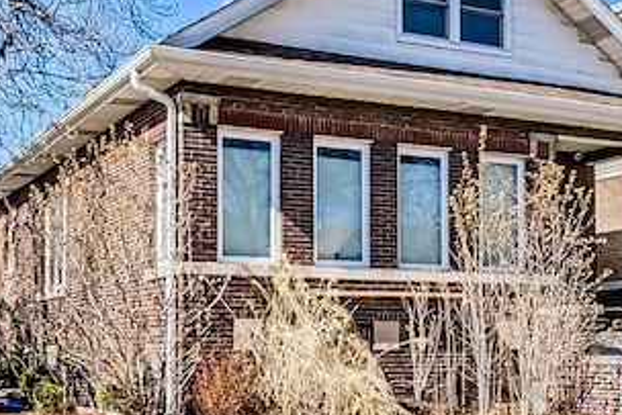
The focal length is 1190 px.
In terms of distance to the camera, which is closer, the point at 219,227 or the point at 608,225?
the point at 219,227

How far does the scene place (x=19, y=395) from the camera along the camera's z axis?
16.4 m

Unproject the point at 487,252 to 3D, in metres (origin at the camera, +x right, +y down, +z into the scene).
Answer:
(2.12, 0.54, 14.25)

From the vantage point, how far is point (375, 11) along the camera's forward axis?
15031 millimetres

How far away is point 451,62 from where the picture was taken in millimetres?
15385

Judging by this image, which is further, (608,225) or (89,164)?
(608,225)

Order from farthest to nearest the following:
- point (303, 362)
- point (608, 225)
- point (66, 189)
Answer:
point (608, 225) → point (66, 189) → point (303, 362)

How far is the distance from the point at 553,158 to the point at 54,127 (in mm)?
6623

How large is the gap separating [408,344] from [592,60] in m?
5.16

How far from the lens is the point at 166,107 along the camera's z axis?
44.4ft

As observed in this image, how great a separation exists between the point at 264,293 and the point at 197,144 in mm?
1837

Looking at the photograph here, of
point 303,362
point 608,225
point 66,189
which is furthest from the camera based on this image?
point 608,225

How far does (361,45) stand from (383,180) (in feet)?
5.71

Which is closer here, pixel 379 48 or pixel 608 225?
pixel 379 48

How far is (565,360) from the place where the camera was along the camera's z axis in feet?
43.5

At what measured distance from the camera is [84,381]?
14898mm

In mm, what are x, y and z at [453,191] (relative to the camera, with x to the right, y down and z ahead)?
(1802, -208, 15025)

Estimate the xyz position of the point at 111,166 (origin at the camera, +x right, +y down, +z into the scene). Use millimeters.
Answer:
(-2546, -527, 15276)

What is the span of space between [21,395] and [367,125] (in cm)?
609

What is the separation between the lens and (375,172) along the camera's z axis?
14544 millimetres

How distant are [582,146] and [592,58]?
49.7 inches

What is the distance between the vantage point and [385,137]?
14.6 metres

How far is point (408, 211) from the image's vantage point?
48.7 feet
